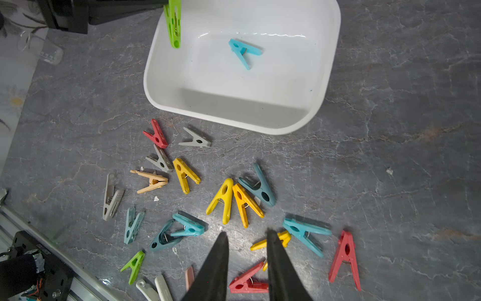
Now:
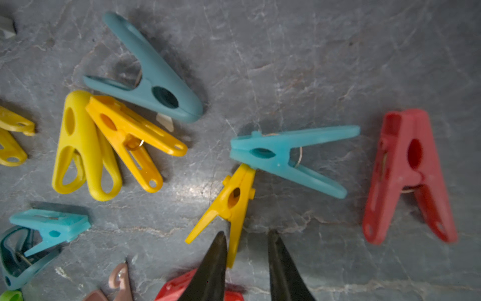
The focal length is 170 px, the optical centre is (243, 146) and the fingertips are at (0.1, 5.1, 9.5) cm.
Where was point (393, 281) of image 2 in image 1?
out of view
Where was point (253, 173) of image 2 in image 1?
[288, 235]
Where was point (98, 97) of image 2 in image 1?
[238, 184]
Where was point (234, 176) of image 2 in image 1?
[281, 234]
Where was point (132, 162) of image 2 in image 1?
[242, 213]
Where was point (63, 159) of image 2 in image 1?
[215, 202]
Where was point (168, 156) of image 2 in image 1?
[254, 215]
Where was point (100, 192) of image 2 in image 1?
[225, 220]
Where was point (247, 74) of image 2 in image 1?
[295, 196]
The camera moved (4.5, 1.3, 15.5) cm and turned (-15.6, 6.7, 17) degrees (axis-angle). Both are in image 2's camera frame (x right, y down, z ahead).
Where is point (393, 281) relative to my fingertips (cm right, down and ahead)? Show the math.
Match in image 1: out of view, so can't triangulate
Estimated depth ≈ 8.6 cm
Right of the camera ≈ 7.6 cm
Down from the camera ≈ 6.4 cm
From the fingertips = (right, down, depth) − fingertips = (7.6, 6.4, 8.6) − (0.1, 5.1, 9.5) = (7.5, 1.3, -0.9) cm
Would closing now pinch that exact spot? no
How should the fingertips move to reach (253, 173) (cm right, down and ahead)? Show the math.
Match in image 1: (288, 235)
Lens distortion: small
With the camera's turn undone = (288, 235) rotated by (15.6, -6.7, -17) degrees = (279, 169)
Disparity in x = 279 − 253 = 26 px
Pixels from centre = 279 − 243 = 36 px
Depth = (focal length × move right − pixels from centre × move ahead) / disparity = (170 × 4.5 − 36 × 15.5) / 26 = (765 − 558) / 26 = 207 / 26 = 8.0 cm
Right of the camera = (x − centre x) × depth / focal length = (253 − 243) × 8.0 / 170 = 0.5 cm
Down from the camera = (y − centre y) × depth / focal length = (173 − 146) × 8.0 / 170 = 1.3 cm
From the fingertips = (right, down, depth) − fingertips = (0.5, 1.3, 8.0) − (0.1, 5.1, 9.5) = (0.4, -3.8, -1.5) cm
Would closing now pinch that exact spot? no
